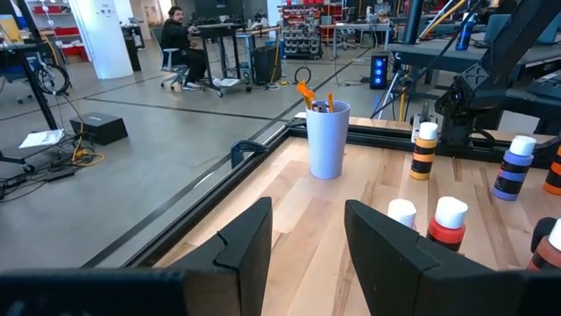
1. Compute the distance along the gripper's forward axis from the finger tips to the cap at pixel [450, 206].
0.15 metres
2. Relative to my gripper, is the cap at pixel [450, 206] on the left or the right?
Right
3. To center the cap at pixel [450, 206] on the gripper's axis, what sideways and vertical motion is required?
Right by 0.16 metres / down by 0.08 metres
